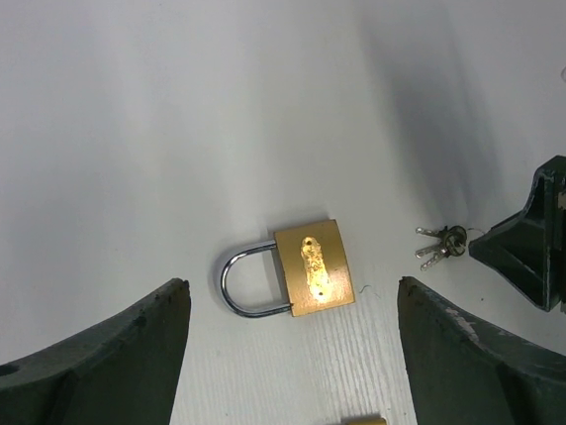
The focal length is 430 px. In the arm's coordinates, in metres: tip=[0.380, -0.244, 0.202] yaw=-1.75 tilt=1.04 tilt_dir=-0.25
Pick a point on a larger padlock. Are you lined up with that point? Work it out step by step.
Larger padlock: pixel (311, 249)
Going straight down, the gripper lands at: (264, 293)
Gap right in the picture ≈ 0.034 m
Gap up in the picture ≈ 0.034 m
Picture right, in the arm's axes = (cos(yaw), sin(yaw)) = (cos(-1.75), sin(-1.75)) = (-0.178, -0.984)
Picture up, in the arm's axes = (-sin(yaw), cos(yaw)) = (0.984, -0.178)
Move = gap right × picture right + gap up × picture up = 0.034 × (-0.178, -0.984) + 0.034 × (0.984, -0.178) = (0.027, -0.040) m
New position = tip + move = (0.380, -0.244) + (0.027, -0.040) = (0.407, -0.284) m
Distance to move = √(0.027² + (-0.040)²) = 0.048 m
Lined up (within 0.02 m)? 0.048 ≥ 0.02, so no
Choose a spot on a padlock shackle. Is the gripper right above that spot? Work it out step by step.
Padlock shackle: pixel (269, 310)
Going straight down, the gripper lands at: (264, 293)
Gap right in the picture ≈ 0.003 m
Gap up in the picture ≈ -0.013 m
Picture right, in the arm's axes = (cos(yaw), sin(yaw)) = (cos(-1.75), sin(-1.75)) = (-0.178, -0.984)
Picture up, in the arm's axes = (-sin(yaw), cos(yaw)) = (0.984, -0.178)
Move = gap right × picture right + gap up × picture up = 0.003 × (-0.178, -0.984) + (-0.013) × (0.984, -0.178) = (-0.013, -0.001) m
New position = tip + move = (0.380, -0.244) + (-0.013, -0.001) = (0.367, -0.245) m
Distance to move = √((-0.013)² + (-0.001)²) = 0.013 m
Lined up (within 0.02 m)? 0.013 < 0.02, so yes
